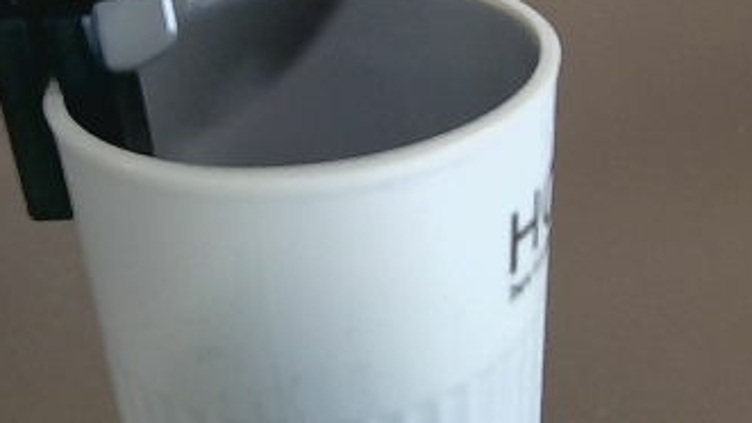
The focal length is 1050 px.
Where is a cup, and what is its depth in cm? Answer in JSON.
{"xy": [316, 269], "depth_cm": 14.9}
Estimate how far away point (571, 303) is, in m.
0.43
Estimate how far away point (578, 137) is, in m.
0.51
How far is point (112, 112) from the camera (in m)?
0.18
